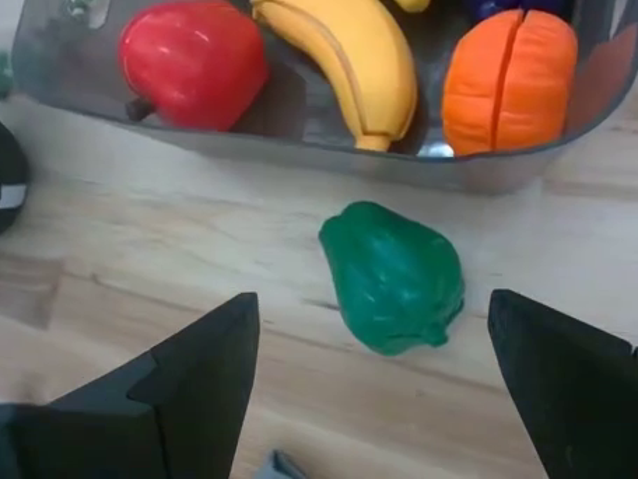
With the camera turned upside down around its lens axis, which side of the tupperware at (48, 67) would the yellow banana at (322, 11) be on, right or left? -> Left.
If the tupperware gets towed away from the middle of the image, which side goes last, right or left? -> Right.
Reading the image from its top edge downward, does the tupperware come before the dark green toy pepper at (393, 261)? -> Yes.
